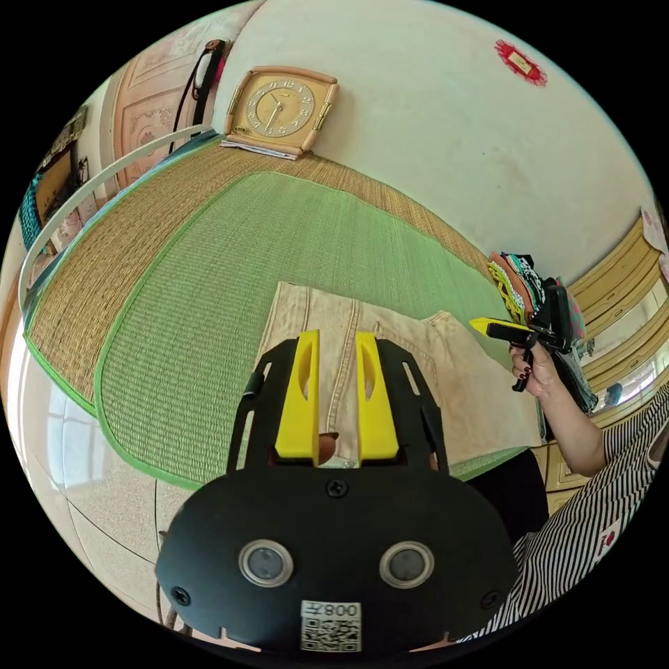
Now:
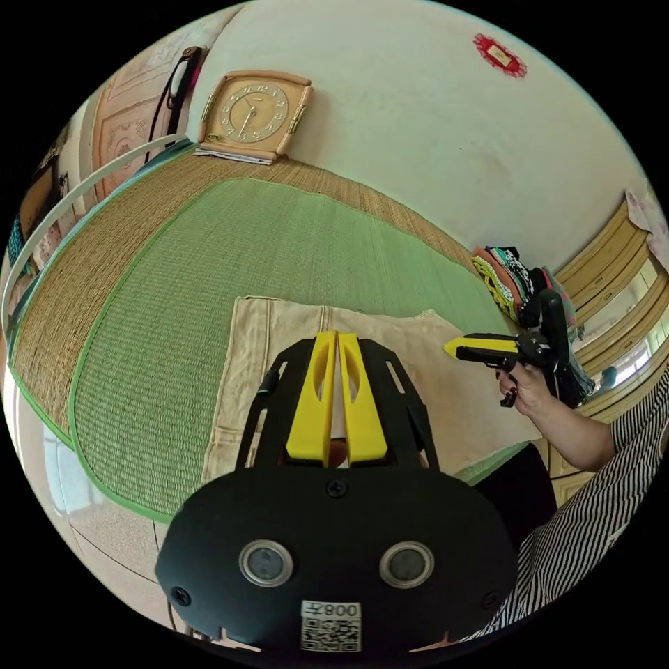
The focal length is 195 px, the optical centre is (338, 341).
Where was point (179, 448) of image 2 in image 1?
[209, 415]
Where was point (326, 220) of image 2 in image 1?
[350, 218]
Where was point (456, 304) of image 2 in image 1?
[467, 306]
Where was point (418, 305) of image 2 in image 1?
[431, 304]
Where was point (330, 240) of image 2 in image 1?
[353, 238]
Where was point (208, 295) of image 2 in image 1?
[242, 280]
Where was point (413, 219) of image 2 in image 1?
[432, 221]
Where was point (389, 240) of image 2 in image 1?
[407, 241]
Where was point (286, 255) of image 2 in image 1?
[313, 249]
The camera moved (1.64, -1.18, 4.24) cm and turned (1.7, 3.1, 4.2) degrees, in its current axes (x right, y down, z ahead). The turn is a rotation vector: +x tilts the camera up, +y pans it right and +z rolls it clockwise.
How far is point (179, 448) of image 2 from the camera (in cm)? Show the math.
In image 1: (209, 415)
Lens distortion: too large to triangulate
Depth by eye ≈ 18.7 cm
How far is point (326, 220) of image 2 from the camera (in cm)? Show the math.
In image 1: (350, 218)
Lens distortion: too large to triangulate
Depth by eye ≈ 56.7 cm
